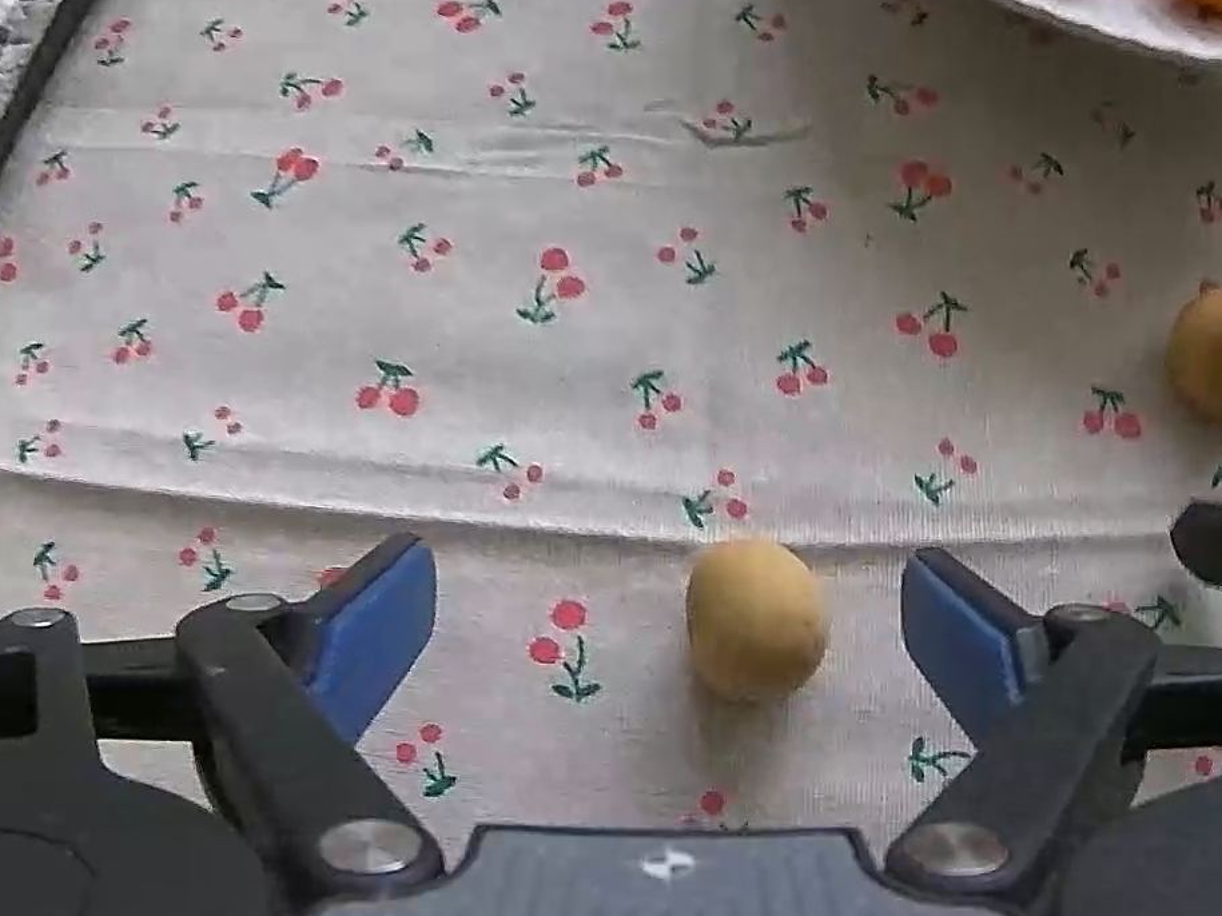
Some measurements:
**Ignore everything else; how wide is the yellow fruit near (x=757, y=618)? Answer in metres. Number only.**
0.024

